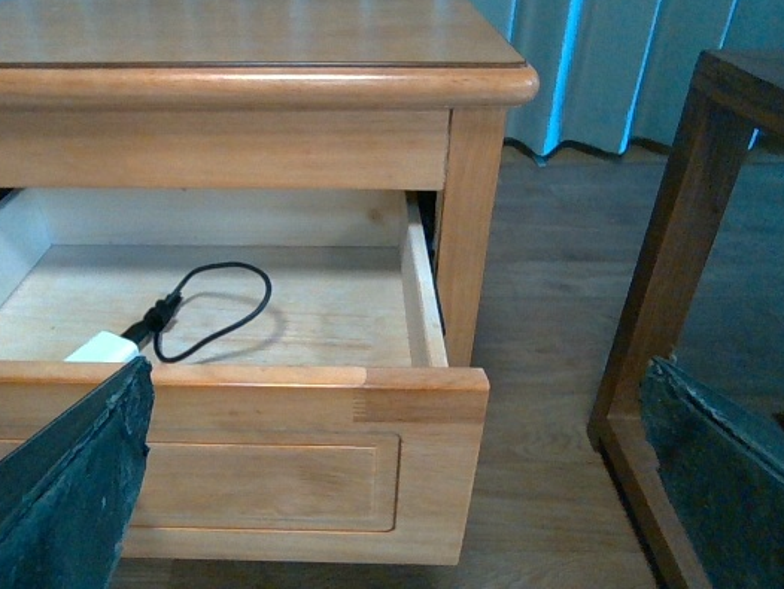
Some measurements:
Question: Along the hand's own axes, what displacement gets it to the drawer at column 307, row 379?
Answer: 22 mm left / 121 mm down / 126 mm forward

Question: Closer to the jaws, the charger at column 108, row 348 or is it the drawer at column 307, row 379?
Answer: the drawer

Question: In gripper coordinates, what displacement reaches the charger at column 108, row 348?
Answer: 169 mm left / 204 mm down / 243 mm forward

